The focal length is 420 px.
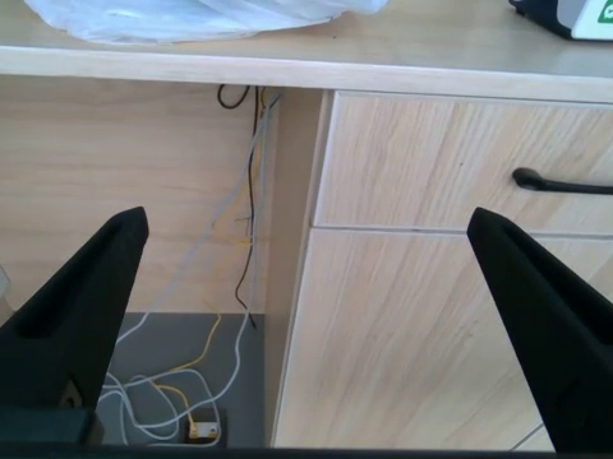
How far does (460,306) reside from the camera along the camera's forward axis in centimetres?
43.1

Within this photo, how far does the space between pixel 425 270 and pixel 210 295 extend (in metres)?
0.85

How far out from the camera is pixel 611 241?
1.154ft

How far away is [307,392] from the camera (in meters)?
0.57

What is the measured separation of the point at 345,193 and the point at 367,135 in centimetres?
5.4

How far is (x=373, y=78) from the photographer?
0.27m

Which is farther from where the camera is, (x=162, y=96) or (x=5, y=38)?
(x=162, y=96)

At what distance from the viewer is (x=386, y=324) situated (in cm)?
45.8

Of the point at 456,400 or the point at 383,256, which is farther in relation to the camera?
the point at 456,400

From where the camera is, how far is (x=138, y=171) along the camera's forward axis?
88.2 cm

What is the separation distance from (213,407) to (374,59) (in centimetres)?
97.3

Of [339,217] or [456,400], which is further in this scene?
[456,400]

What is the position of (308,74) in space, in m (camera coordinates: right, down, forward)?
(0.000, -0.097, 0.265)

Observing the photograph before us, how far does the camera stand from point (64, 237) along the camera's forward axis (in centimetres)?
98.8

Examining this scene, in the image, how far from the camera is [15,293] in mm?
1109

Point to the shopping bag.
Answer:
(192, 15)

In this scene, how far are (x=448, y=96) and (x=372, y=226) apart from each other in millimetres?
125

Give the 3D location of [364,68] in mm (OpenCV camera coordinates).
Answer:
(35, -100, 264)
